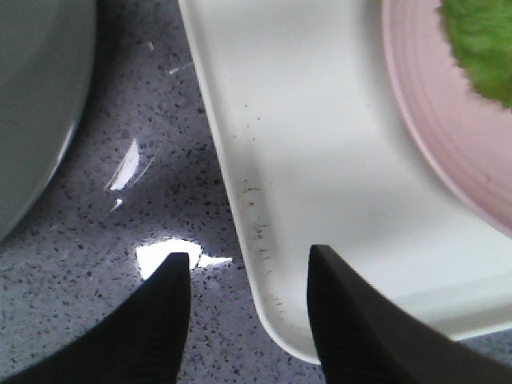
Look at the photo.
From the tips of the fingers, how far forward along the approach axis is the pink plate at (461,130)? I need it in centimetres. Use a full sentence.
Along the tool axis, the pink plate at (461,130) sits beyond the tool tip by 6.5 cm.
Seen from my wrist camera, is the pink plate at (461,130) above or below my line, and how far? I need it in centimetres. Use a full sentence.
On the wrist cam picture, the pink plate at (461,130) is away from where the fingers aim, vertically, by 2.7 cm up.
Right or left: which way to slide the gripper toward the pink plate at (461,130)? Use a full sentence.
Relative to my fingers, the pink plate at (461,130) is on my right.
